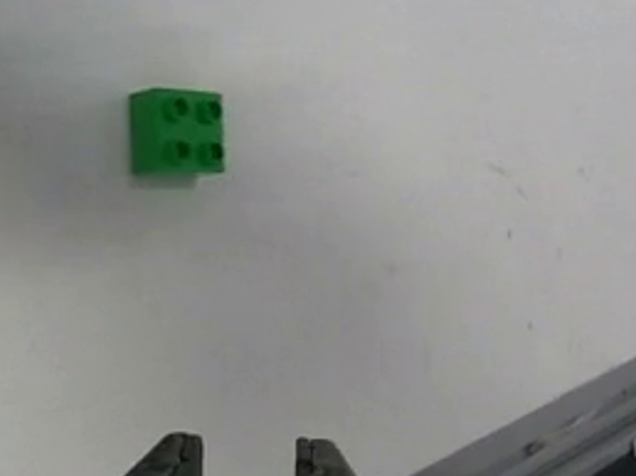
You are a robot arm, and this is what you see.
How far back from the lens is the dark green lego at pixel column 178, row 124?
roughly 368 mm
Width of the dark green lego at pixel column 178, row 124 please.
roughly 35 mm
